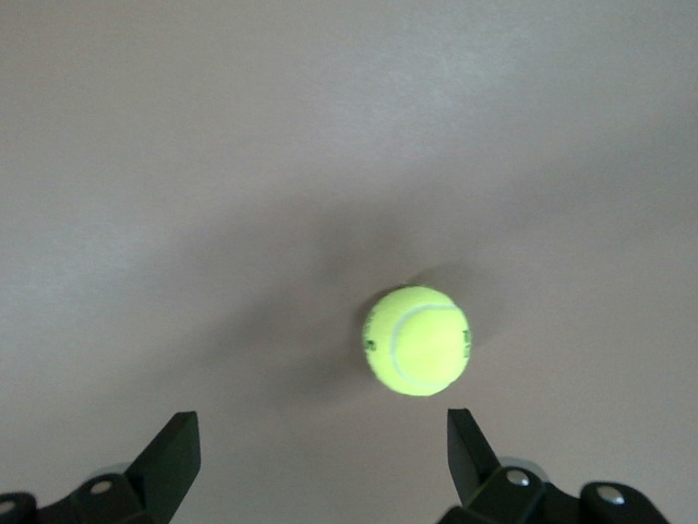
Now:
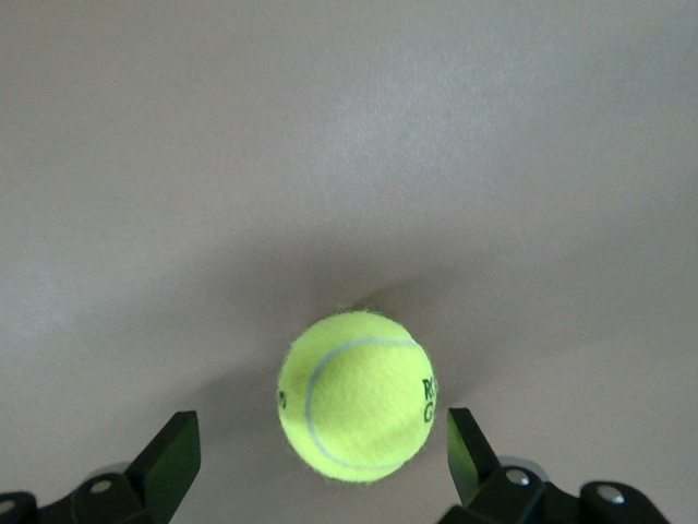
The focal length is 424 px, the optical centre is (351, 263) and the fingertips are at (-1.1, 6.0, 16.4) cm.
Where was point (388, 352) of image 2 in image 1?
[440, 313]
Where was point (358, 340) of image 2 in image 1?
[420, 306]
